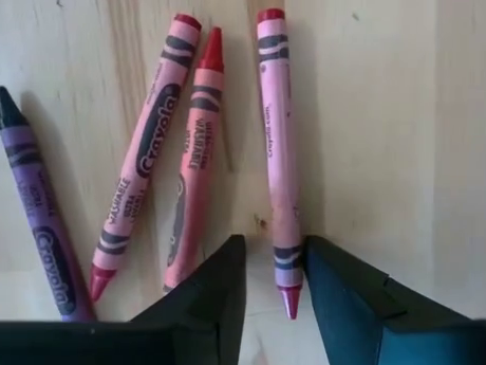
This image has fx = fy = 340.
If this photo were mirrored horizontally, on which side of the gripper would the purple crayon at pixel (72, 302) appear, right or left?
=> Right.
Listing them left to right as the camera sees them, which should I name first, the red-pink crayon at pixel (208, 79) or the purple crayon at pixel (72, 302)?
=> The purple crayon.
Ranking the objects by how close they appear to the image's bottom edge, closest first, does the red-pink crayon at pixel (208, 79) rank above the purple crayon at pixel (72, 302)?
=> No.
